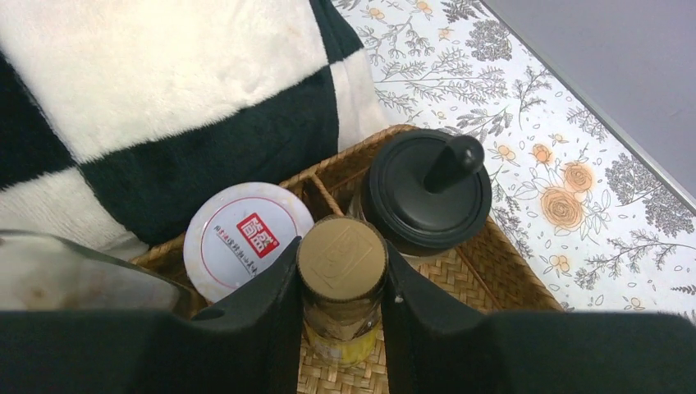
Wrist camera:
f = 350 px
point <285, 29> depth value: 18.7 centimeters
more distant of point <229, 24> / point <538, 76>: point <538, 76>
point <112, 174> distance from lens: 15.4 centimeters
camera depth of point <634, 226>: 31.5 centimeters
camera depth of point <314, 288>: 10.4 centimeters
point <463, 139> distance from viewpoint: 13.7 centimeters
